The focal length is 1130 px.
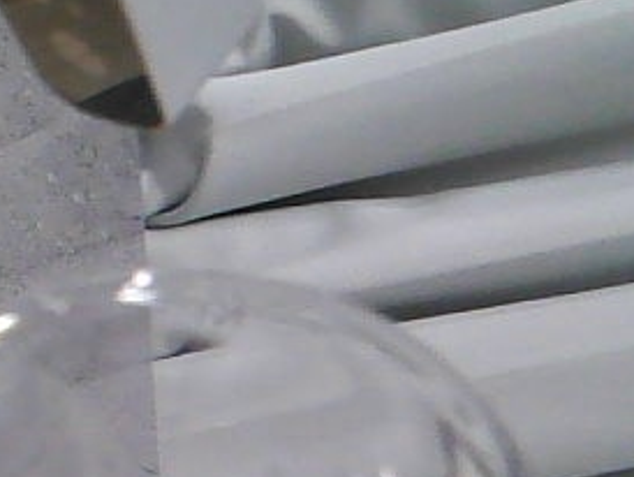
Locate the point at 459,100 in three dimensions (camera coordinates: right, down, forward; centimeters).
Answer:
(7.8, -7.6, 65.9)

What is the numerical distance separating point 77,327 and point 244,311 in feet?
0.123

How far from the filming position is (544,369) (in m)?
0.588

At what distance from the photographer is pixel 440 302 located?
64.0 cm

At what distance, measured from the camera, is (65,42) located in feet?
0.452

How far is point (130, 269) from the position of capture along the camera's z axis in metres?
0.662

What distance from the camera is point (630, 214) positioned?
618 mm

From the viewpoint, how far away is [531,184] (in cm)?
66.8

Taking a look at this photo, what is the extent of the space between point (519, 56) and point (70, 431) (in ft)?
1.887

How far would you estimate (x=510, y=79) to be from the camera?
2.136 ft

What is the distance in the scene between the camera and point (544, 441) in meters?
0.589

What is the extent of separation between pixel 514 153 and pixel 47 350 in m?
0.605

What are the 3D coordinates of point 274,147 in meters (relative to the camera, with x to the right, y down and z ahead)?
(-0.026, -0.054, 0.678)

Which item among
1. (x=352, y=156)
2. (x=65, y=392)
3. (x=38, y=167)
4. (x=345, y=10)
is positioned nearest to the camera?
(x=65, y=392)

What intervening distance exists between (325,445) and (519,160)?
571 millimetres

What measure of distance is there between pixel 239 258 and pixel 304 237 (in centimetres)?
4.0

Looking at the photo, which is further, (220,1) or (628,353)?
(628,353)

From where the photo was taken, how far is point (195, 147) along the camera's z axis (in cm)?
69.6

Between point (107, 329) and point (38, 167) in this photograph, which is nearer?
point (107, 329)

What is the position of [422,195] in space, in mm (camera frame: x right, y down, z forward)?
(62, -25, 689)

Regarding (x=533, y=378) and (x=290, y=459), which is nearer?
(x=290, y=459)

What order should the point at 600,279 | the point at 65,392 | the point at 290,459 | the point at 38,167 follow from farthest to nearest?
the point at 600,279 > the point at 38,167 > the point at 290,459 > the point at 65,392

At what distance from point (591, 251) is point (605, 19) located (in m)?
0.123
